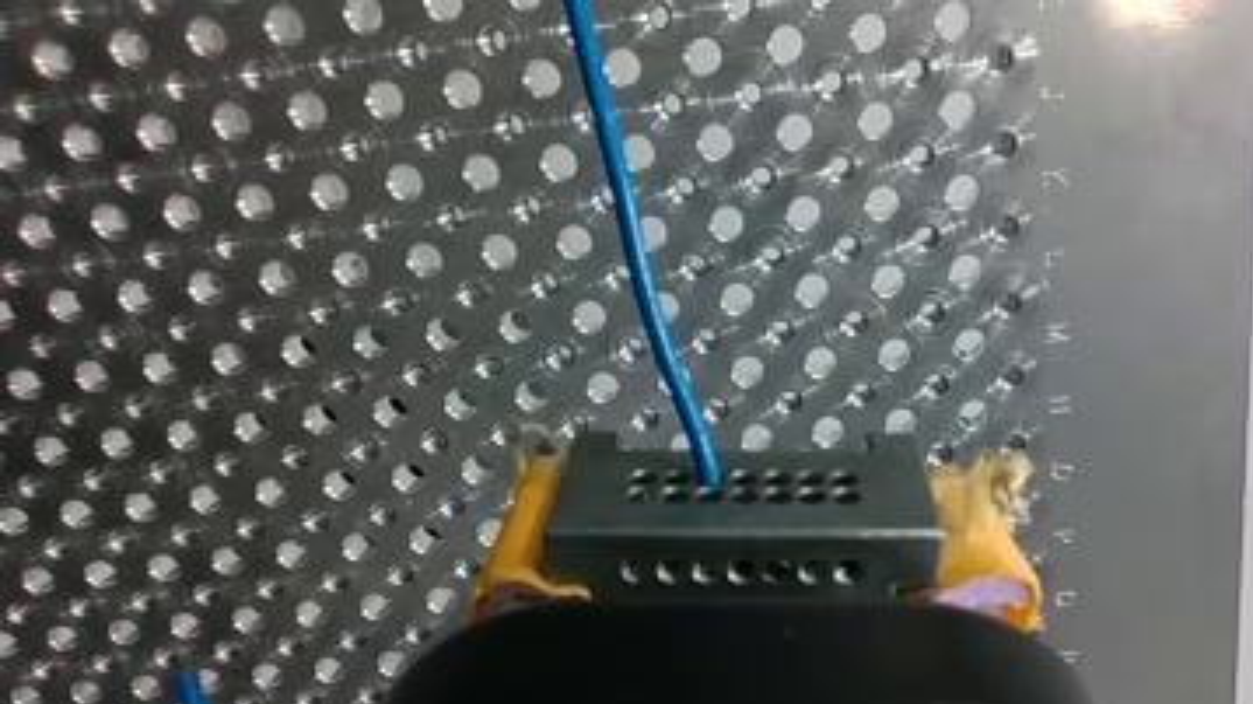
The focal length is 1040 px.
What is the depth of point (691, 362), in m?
0.28
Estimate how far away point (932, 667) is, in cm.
7.9
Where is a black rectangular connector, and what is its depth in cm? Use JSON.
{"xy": [817, 527], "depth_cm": 11.5}
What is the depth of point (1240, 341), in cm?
27.6
